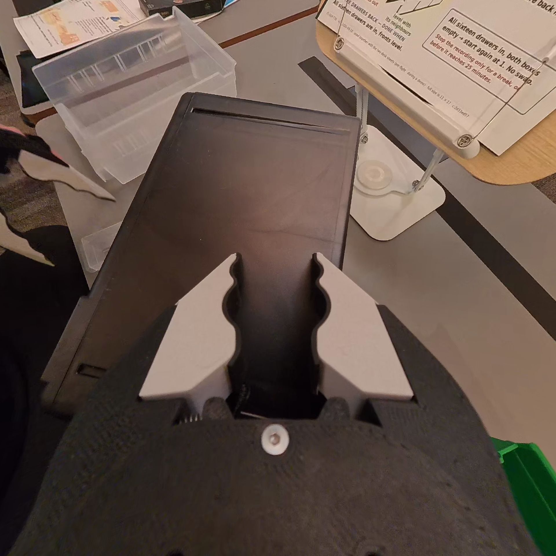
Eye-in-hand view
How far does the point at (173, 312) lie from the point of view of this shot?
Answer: About 8.8cm.
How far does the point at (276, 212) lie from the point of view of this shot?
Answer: About 16.6cm.
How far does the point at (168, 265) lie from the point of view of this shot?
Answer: About 15.4cm.
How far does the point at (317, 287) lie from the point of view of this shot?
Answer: About 10.4cm.
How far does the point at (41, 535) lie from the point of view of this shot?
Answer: About 4.0cm.
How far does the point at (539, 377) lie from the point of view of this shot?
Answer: About 32.2cm.
